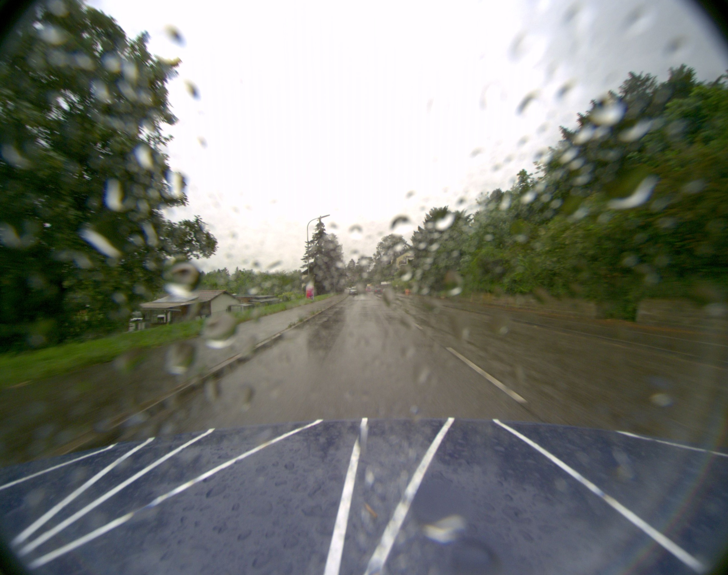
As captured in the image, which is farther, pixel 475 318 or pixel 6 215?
pixel 475 318

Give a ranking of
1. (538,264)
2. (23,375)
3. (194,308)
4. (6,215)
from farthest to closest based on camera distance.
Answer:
1. (194,308)
2. (538,264)
3. (6,215)
4. (23,375)

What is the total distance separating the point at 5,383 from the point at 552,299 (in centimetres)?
1736

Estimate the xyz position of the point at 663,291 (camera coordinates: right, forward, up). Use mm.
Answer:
(9254, 7944, -26)

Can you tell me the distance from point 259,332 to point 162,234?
15.7 ft

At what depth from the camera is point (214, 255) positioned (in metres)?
12.9

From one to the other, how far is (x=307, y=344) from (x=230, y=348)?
210cm

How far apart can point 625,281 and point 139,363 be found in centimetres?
1527

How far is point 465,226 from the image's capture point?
37.1 meters

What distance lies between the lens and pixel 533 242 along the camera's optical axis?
49.0 ft

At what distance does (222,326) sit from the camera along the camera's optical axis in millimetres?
9266

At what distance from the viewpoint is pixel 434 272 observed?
33.7m

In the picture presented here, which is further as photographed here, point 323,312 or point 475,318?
point 323,312

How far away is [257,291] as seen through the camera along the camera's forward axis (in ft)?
114

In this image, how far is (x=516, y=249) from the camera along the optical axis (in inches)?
610

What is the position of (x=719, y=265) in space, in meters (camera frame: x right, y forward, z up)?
(9.22, 6.65, 0.64)

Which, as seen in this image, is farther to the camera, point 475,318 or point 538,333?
point 475,318

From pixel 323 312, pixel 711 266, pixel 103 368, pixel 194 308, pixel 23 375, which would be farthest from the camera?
pixel 194 308

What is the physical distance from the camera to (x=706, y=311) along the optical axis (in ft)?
23.0

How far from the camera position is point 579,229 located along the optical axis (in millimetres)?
10712

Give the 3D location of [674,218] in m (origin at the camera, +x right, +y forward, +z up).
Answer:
(7.98, 6.60, 1.86)

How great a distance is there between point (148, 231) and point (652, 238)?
15516 millimetres

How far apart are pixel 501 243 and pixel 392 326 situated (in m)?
15.8
